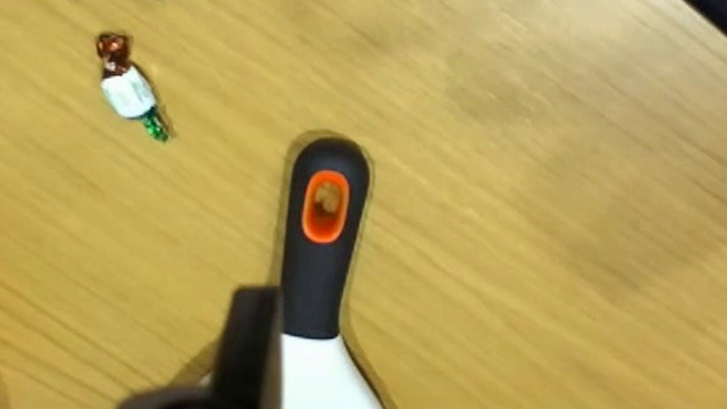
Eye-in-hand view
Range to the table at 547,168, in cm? ~49.3 centimeters.
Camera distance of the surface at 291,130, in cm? ~49.1 centimeters.
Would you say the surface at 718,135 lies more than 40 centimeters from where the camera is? Yes.
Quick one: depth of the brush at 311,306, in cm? ~52.3 centimeters.
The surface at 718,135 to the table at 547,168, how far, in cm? ~8.1 centimeters.
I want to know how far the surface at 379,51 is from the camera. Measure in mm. ~467 millimeters.
